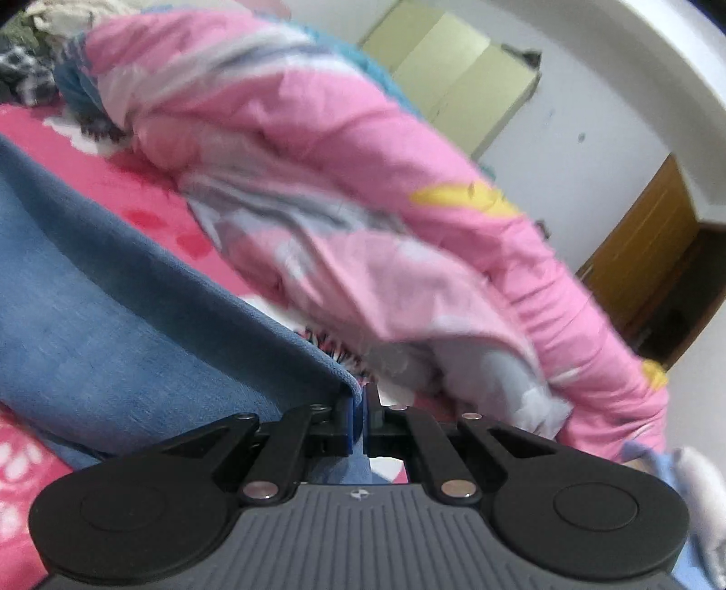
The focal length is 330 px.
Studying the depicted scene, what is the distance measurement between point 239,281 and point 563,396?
1.640 ft

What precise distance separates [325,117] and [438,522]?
15.59 inches

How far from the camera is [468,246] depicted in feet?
1.317

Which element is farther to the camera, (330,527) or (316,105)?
(316,105)

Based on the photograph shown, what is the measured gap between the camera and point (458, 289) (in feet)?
1.154

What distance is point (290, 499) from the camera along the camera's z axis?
5.5cm

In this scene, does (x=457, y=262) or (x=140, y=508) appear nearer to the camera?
(x=140, y=508)

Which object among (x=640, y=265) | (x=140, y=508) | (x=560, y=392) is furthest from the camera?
(x=640, y=265)

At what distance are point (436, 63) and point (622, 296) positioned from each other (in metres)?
1.962

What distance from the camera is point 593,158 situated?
179.8 centimetres

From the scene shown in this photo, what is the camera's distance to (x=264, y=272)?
1.272ft

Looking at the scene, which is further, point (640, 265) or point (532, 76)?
point (640, 265)

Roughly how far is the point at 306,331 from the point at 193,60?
1.247ft

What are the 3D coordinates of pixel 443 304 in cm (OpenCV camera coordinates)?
(8.7, -0.6, 34.5)

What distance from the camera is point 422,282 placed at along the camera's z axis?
356 mm

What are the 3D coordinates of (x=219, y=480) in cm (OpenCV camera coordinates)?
(-3.0, 3.6, 6.1)

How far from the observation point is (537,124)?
6.145 ft

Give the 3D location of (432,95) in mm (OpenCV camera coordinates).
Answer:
(442, -1299, 1714)

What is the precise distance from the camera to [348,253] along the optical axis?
14.48 inches

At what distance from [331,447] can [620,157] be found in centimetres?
274.2

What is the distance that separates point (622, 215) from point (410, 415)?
103.43 inches

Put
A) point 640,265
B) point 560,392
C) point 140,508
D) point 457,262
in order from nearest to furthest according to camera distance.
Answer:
point 140,508 → point 457,262 → point 560,392 → point 640,265

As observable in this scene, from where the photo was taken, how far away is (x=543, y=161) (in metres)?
1.945
